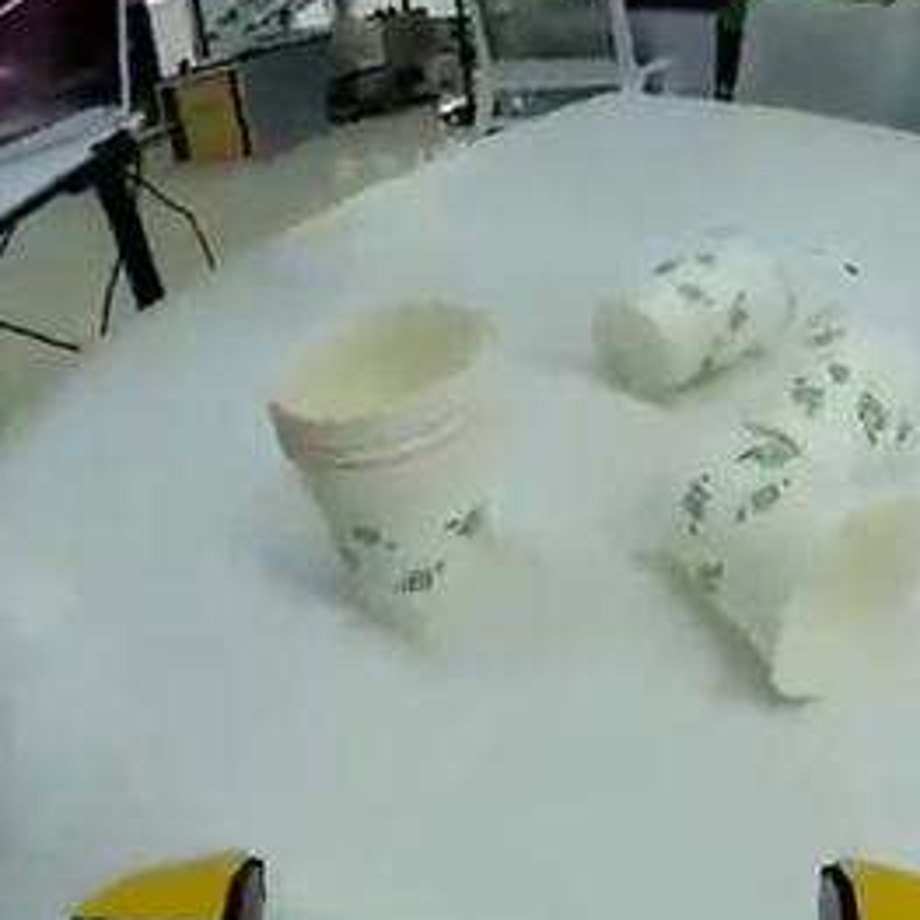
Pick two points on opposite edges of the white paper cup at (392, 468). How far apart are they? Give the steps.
True span ≈ 6.2 cm
Endpoints: (319, 506), (494, 418)
Span in pixels = √((494 − 319)² + (506 − 418)²) = 196 px
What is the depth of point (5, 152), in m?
0.523
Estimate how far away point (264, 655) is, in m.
0.266
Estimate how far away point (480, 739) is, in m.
0.232
